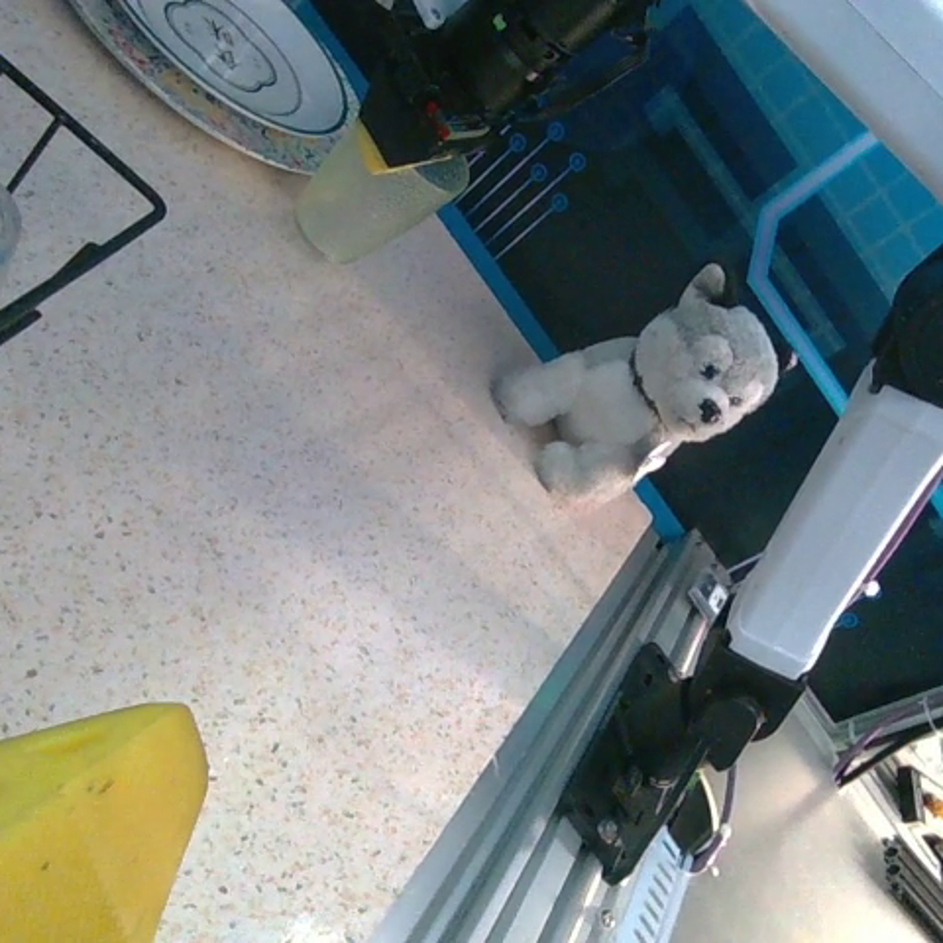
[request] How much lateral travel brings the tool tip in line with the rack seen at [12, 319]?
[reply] Just about 0.196 meters to the left.
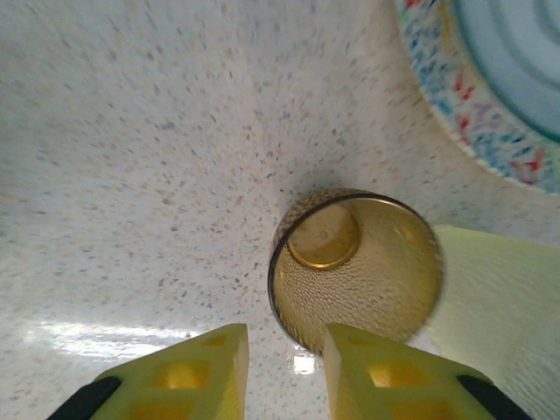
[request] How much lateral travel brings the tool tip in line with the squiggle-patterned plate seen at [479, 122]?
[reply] Just about 0.109 meters to the right.
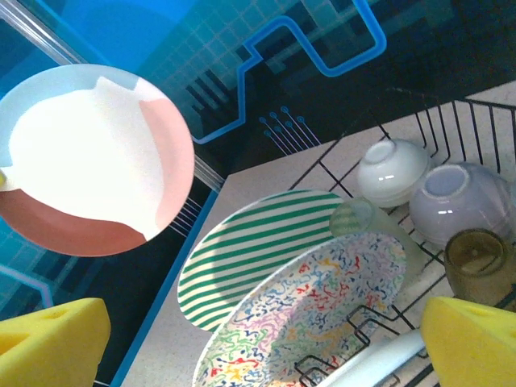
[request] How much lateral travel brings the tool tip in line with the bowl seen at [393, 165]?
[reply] Just about 0.188 meters to the right.
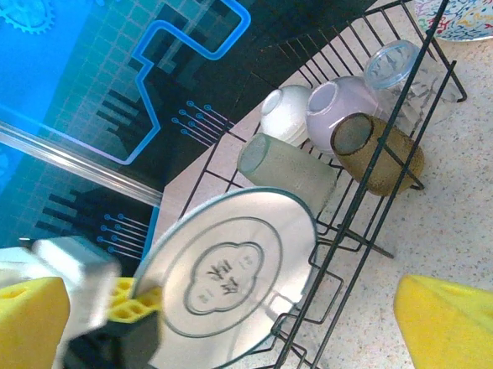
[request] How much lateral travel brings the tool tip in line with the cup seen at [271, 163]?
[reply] Just about 0.051 meters to the right.
